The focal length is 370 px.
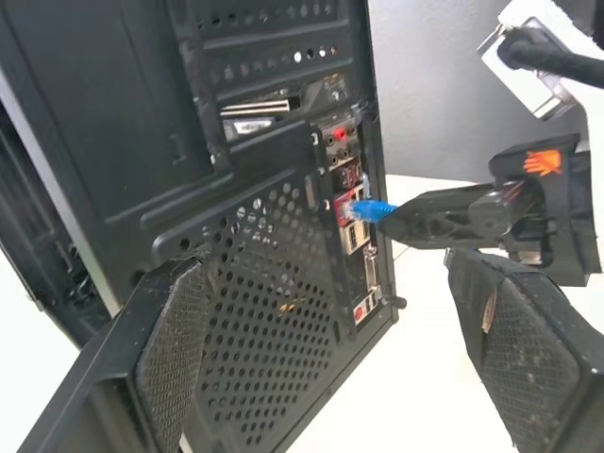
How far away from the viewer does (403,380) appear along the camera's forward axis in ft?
0.878

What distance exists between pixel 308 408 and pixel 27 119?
0.732 ft

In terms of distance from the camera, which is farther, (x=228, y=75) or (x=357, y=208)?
(x=357, y=208)

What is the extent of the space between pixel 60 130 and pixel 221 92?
0.066 meters

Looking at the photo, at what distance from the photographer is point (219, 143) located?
6.36 inches

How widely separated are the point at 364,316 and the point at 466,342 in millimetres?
196

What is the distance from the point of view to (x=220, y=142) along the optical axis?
0.162 metres

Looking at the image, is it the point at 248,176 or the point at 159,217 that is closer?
the point at 159,217

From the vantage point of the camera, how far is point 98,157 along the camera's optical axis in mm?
128

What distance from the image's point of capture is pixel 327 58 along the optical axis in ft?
0.685

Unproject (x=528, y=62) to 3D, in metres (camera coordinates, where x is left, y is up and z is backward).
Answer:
(-0.069, 0.050, -0.111)

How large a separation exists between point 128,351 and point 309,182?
6.30 inches

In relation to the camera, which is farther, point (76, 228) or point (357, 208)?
point (357, 208)

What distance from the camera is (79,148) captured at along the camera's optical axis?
12.3 centimetres

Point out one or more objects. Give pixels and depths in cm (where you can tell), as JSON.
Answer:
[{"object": "plug", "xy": [367, 209], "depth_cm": 23.4}, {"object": "mesh grille", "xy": [274, 282]}]

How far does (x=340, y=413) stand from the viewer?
0.254m

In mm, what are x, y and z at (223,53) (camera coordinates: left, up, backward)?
(34, 76, -159)

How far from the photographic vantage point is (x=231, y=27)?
0.161m
